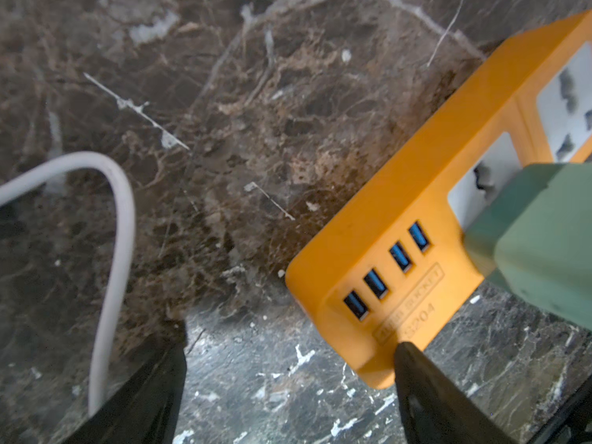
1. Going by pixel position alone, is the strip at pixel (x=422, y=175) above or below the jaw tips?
The strip at pixel (x=422, y=175) appears above the jaw tips in the image.
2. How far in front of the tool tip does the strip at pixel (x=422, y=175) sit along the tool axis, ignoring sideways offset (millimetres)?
27 mm along the approach axis.
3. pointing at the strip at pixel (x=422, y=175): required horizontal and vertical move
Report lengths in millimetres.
49 mm to the right and 55 mm up.
